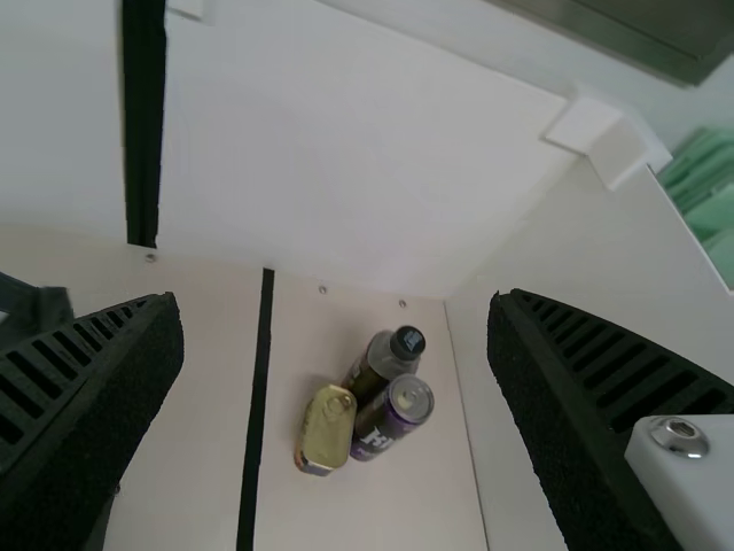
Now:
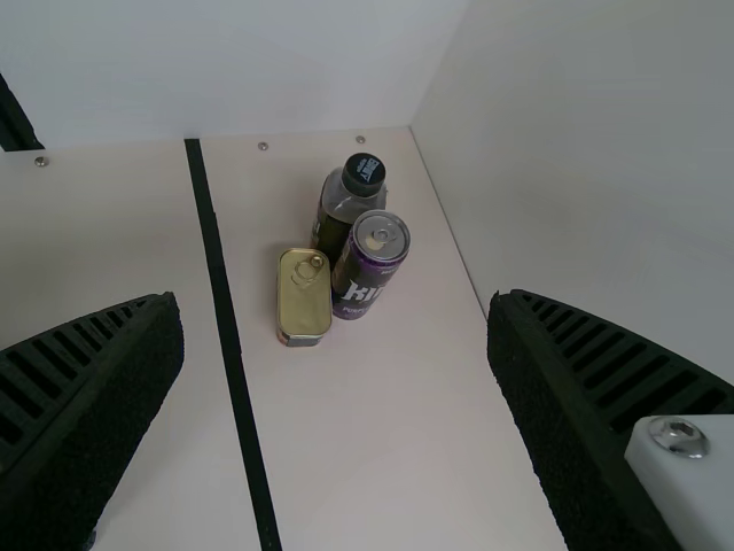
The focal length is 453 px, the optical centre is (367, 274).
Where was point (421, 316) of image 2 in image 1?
[421, 474]
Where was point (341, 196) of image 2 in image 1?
[384, 354]
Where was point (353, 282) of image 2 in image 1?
[376, 429]
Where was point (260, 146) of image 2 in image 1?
[321, 289]
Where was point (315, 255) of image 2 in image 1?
[347, 395]
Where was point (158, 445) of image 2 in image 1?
[165, 533]
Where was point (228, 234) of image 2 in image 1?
[277, 356]
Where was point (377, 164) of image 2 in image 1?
[421, 338]
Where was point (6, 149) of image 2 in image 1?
[129, 241]
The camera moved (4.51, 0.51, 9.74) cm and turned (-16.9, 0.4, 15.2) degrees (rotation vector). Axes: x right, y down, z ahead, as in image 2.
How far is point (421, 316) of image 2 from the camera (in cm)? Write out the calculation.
Same point in image 1: (421, 474)
Lens distortion: small
With the camera's turn undone = (421, 474) rotated by (16.9, -0.4, -15.2) degrees = (444, 312)
Disparity in x = 444 − 421 = 23 px
Pixels from centre = 444 − 367 = 77 px
Depth = (focal length × move right − pixels from centre × move ahead) / disparity = (453 × 4.51 − 77 × 9.74) / 23 = (2043.03 − 749.98) / 23 = 1293.05 / 23 = 56.2 cm
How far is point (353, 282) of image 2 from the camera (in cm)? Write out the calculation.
Same point in image 1: (376, 429)
Lens distortion: small
With the camera's turn undone = (376, 429) rotated by (16.9, -0.4, -15.2) degrees = (394, 284)
Disparity in x = 394 − 353 = 41 px
Pixels from centre = 394 − 367 = 27 px
Depth = (focal length × move right − pixels from centre × move ahead) / disparity = (453 × 4.51 − 27 × 9.74) / 41 = (2043.03 − 262.98) / 41 = 1780.05 / 41 = 43.4 cm
